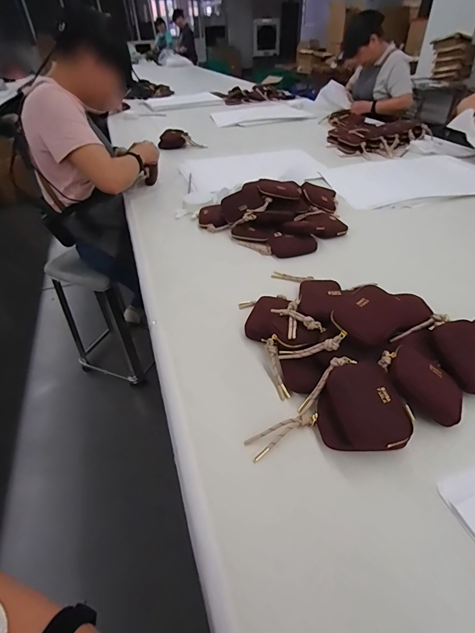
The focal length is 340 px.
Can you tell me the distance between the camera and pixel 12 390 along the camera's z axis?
1855 millimetres

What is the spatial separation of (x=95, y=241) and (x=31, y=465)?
1.021 m

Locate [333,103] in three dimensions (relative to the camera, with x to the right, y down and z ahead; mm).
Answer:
(573, -1266, 2021)

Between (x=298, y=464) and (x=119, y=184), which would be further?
(x=119, y=184)

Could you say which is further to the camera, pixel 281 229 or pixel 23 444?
pixel 23 444

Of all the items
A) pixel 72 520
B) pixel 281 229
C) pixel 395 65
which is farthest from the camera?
pixel 395 65

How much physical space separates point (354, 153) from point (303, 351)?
115.8 cm

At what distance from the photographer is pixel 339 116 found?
1699mm

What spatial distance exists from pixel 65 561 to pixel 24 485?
1.184 feet

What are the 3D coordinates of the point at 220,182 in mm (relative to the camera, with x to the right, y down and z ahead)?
(-57, -442, 1126)

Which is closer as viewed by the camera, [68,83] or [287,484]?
[287,484]

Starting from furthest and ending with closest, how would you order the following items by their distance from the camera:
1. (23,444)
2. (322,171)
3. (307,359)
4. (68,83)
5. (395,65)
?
1. (395,65)
2. (23,444)
3. (322,171)
4. (68,83)
5. (307,359)

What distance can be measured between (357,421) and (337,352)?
107mm

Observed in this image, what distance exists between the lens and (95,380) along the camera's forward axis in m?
1.576

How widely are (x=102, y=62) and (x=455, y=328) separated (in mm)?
1124

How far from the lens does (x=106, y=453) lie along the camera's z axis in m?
1.454

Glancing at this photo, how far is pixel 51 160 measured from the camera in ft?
3.134

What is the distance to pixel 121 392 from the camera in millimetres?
1533

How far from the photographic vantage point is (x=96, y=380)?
1.578m

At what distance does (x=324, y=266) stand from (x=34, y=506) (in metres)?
1.453

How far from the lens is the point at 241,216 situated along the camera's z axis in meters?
0.885

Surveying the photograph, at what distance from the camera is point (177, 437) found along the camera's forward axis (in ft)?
1.588

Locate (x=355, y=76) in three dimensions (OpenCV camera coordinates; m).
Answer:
(0.685, -1.395, 1.974)
